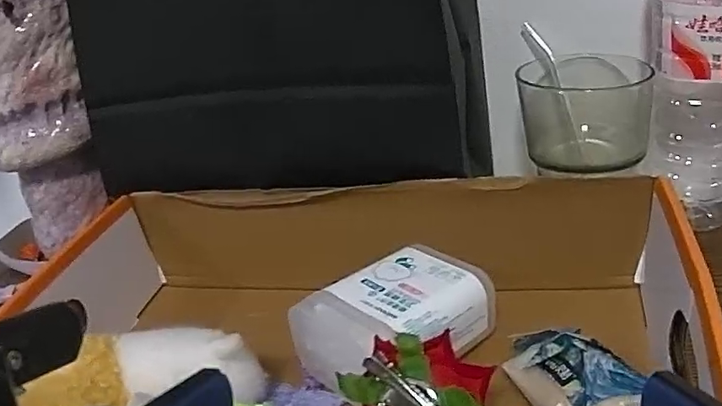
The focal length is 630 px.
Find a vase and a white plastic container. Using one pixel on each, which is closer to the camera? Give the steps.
Vase: at (12, 24), depth ≈ 34.6 cm
White plastic container: at (419, 290), depth ≈ 29.3 cm
Depths: 29.3 < 34.6
Closer: white plastic container
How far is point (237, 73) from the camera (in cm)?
33.9
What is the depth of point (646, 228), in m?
0.326
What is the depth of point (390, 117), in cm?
32.7
